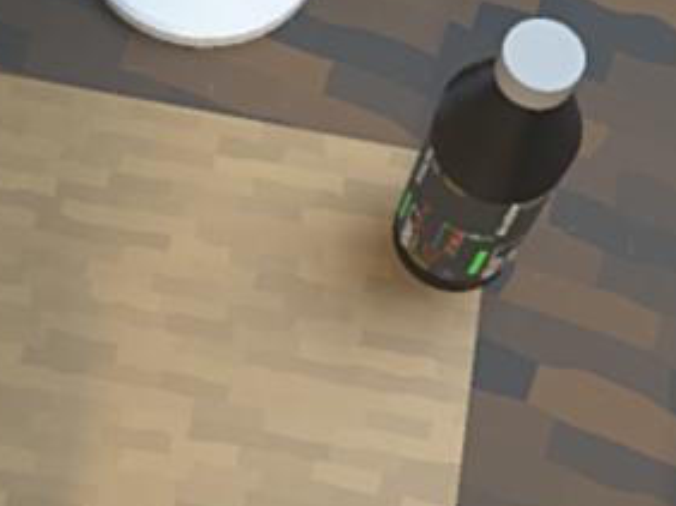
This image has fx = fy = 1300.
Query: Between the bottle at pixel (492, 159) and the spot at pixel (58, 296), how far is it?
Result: about 0.21 metres
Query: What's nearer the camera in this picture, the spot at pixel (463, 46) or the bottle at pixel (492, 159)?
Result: the bottle at pixel (492, 159)
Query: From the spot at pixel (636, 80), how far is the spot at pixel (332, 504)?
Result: about 0.27 metres
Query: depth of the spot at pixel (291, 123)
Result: about 0.64 metres
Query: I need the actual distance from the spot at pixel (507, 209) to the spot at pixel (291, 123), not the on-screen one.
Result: about 0.15 metres
